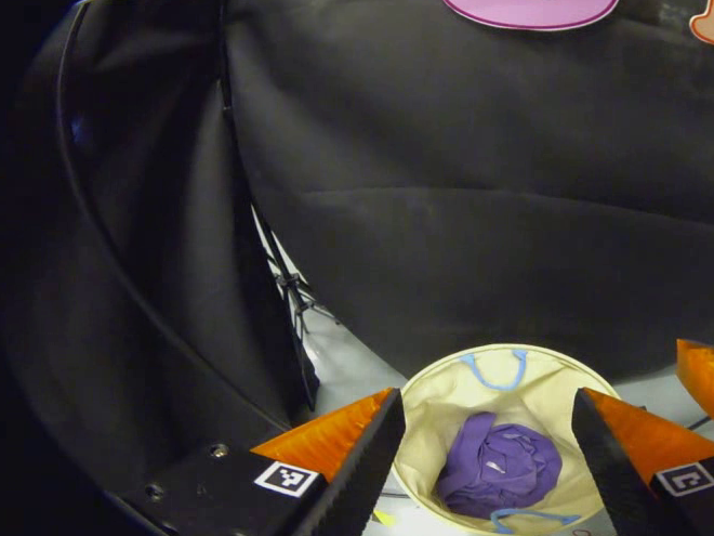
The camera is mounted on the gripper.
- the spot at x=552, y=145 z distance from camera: 39 centimeters
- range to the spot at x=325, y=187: 59 centimeters
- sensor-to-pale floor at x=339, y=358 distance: 102 centimeters
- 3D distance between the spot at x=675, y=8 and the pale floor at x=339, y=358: 119 centimeters
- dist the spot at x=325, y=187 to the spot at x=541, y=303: 46 centimeters
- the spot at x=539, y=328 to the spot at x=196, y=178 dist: 74 centimeters
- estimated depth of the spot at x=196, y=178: 58 centimeters
